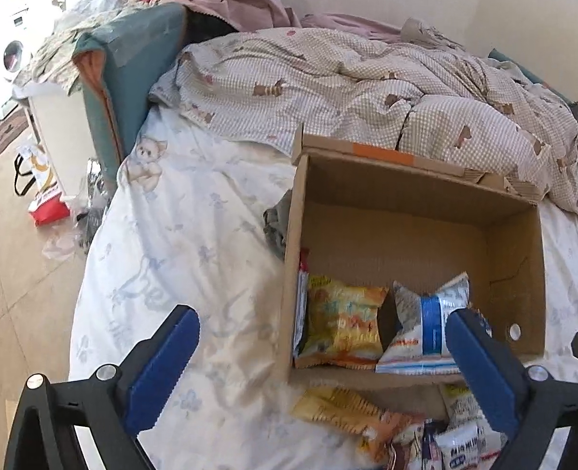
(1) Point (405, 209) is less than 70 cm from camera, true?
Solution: Yes.
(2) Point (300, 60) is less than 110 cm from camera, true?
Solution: Yes.
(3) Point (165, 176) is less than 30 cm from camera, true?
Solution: No.
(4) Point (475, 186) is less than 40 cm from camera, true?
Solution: Yes.
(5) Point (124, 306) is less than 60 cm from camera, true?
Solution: Yes.
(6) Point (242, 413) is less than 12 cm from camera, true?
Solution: No.
